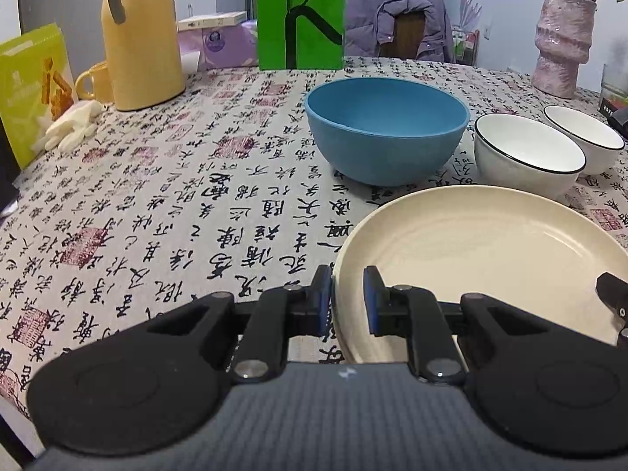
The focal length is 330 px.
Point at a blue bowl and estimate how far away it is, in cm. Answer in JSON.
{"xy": [386, 137], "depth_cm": 23.3}
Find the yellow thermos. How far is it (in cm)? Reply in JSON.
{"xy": [139, 27], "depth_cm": 40.4}
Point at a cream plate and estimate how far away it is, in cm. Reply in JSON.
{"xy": [482, 251], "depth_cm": 21.3}
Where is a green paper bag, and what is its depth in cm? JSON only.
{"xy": [302, 5], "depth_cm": 56.3}
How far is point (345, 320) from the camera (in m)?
0.145
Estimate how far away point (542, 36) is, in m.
0.582
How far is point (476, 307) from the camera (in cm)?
8.8
